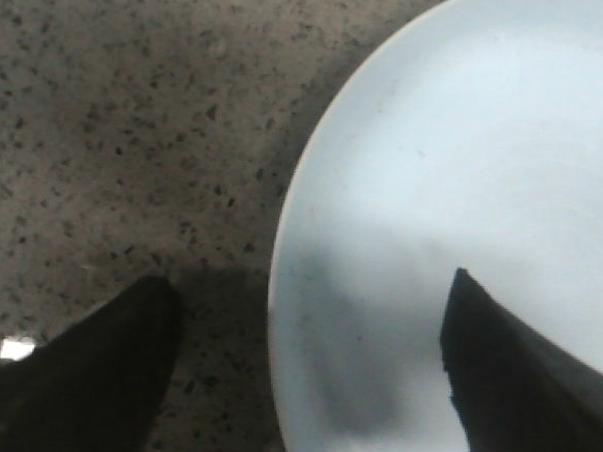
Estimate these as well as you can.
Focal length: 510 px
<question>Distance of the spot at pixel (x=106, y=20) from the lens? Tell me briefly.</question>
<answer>It's about 5.4 inches away.</answer>
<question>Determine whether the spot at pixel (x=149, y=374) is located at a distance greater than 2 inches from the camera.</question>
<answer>Yep</answer>
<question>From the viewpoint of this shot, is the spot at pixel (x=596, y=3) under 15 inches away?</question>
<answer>Yep</answer>
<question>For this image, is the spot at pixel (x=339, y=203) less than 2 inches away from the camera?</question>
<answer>Nope</answer>
